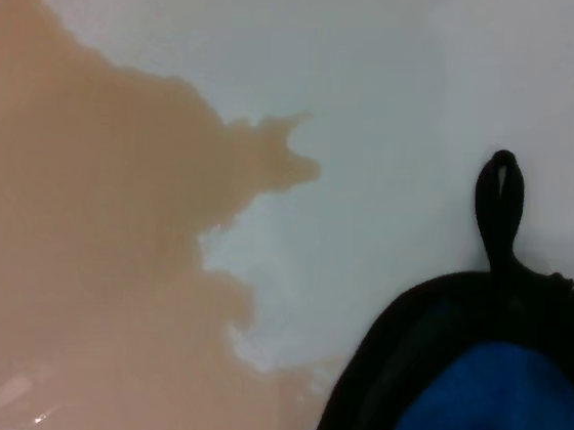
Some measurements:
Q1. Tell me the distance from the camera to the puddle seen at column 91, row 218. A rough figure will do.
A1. About 19 cm

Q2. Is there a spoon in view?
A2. No, there isn't

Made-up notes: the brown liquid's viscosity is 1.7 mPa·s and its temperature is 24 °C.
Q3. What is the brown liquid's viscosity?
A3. The brown liquid's viscosity is 1.7 mPa·s.

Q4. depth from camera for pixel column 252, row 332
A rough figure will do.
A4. About 19 cm

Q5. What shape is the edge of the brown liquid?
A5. It is irregular and jagged, with a pointed part sticking out.

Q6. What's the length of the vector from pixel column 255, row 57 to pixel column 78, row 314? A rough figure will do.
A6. About 10 cm

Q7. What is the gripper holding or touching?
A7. No gripper is visible

